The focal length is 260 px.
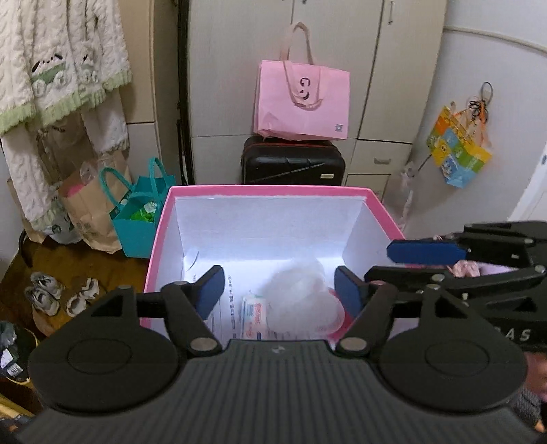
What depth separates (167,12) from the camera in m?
0.746

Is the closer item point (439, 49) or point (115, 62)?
point (115, 62)

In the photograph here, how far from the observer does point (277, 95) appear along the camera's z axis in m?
0.776

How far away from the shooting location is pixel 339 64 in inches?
32.60

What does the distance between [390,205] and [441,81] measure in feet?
2.305

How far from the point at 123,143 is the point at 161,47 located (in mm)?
441

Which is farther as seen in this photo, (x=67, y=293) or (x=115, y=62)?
(x=67, y=293)

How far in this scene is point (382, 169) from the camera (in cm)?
119.9

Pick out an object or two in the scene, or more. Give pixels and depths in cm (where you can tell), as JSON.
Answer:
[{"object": "white mesh puff", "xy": [301, 300]}, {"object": "black suitcase", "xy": [294, 161], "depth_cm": 82.4}, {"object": "pink box", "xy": [266, 189], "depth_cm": 24.3}, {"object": "small tissue pack", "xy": [254, 315]}, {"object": "teal bag", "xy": [137, 218]}, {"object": "pink bag", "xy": [301, 98], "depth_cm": 78.9}]

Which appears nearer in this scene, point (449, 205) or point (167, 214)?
point (167, 214)

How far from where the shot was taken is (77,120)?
795mm

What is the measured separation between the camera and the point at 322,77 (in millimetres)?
777

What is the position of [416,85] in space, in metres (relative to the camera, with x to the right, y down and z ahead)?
(0.630, -0.563, 0.919)

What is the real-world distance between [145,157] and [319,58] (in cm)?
85.3

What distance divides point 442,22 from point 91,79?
140.8 cm

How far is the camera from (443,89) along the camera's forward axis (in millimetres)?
877

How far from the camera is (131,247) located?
80.9 cm

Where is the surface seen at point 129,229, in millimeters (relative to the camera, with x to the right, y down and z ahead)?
(-494, 59, 754)
